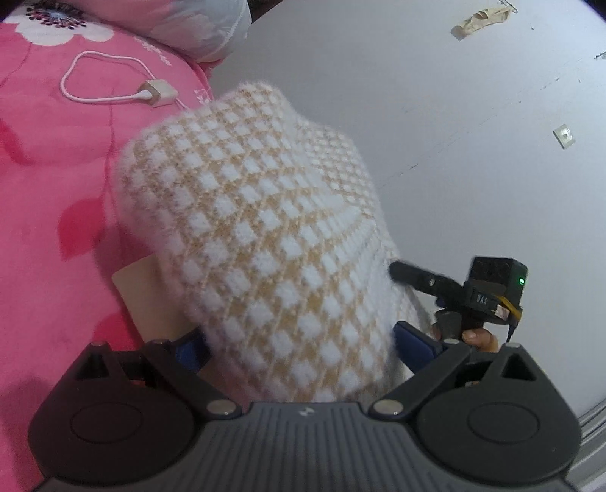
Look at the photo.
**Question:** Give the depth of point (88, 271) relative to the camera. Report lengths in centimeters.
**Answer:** 13.8

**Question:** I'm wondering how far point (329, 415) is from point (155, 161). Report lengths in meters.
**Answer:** 0.117

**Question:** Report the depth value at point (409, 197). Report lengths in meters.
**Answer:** 0.996

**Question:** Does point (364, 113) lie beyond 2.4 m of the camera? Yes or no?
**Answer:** no

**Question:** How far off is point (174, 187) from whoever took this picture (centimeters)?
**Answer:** 10.6

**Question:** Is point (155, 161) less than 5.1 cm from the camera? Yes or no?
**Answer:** no

